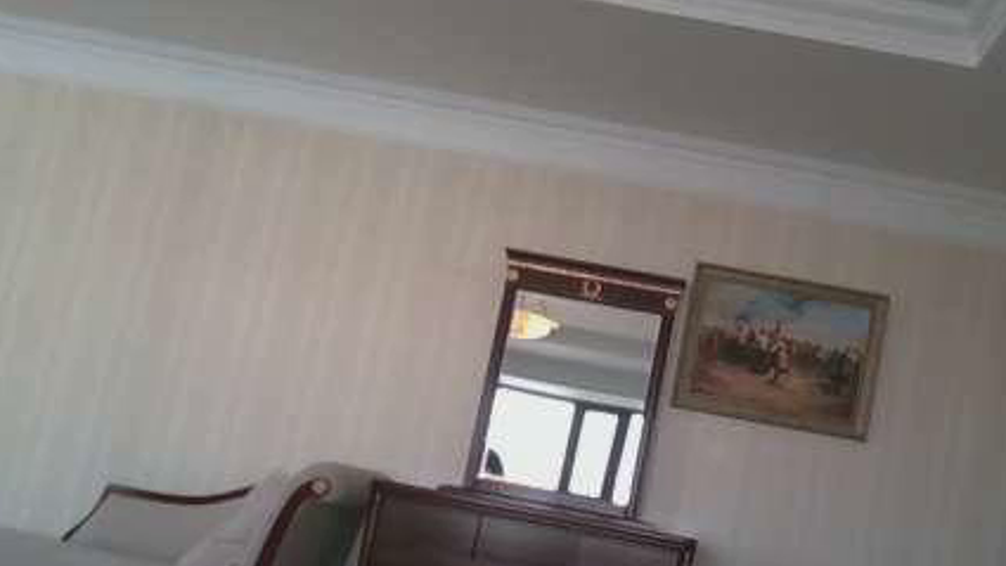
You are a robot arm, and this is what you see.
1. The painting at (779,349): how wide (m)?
0.781 m
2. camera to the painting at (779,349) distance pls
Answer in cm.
376.4 cm
